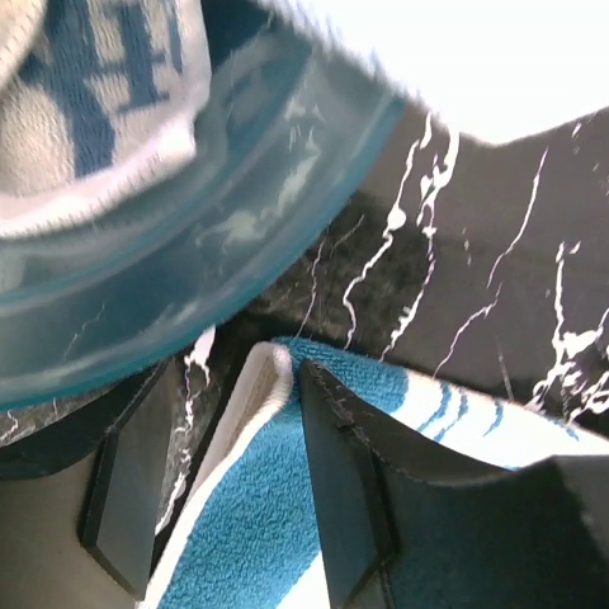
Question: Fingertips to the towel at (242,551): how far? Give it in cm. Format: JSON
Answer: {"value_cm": 6.7}

